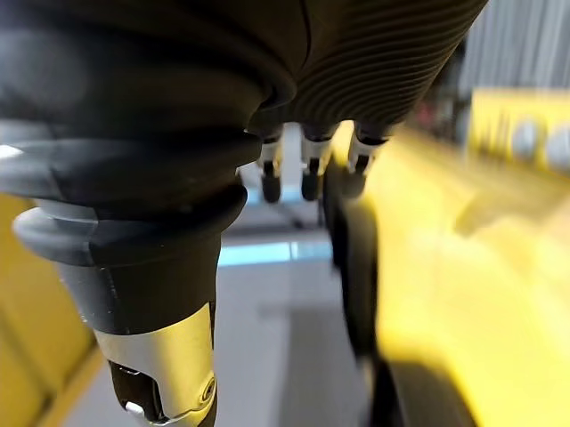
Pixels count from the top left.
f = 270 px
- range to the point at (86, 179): 4.6 cm
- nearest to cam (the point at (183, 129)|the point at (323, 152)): the point at (183, 129)
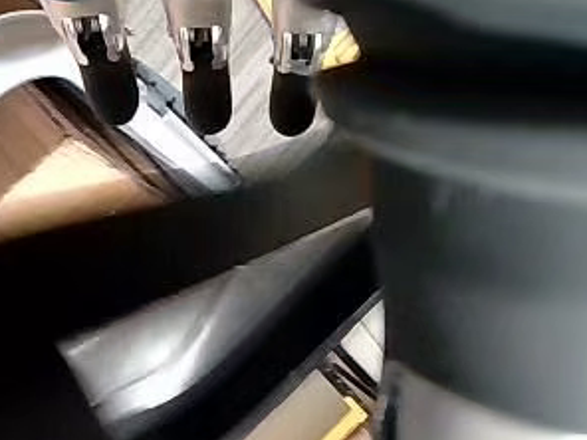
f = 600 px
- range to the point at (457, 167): 5.7 cm
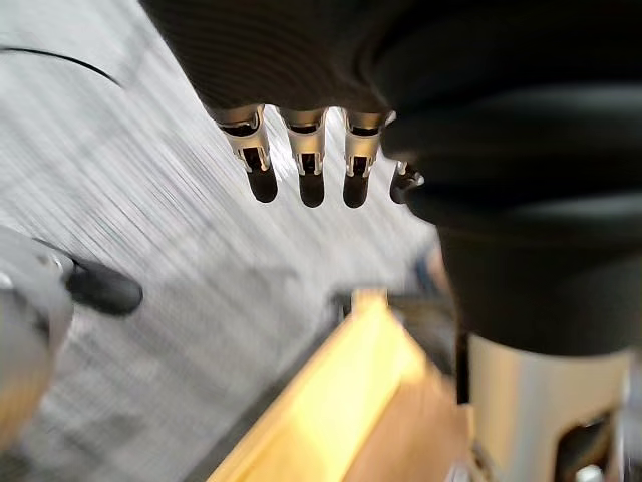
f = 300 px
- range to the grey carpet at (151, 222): 53.7 cm
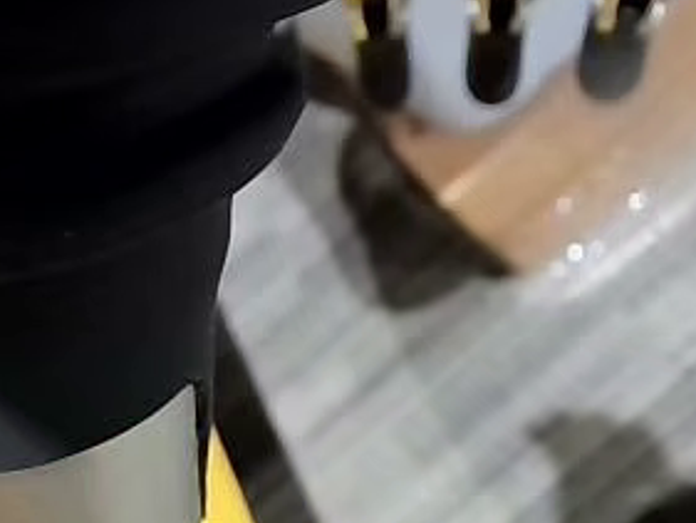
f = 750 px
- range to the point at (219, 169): 6.5 cm
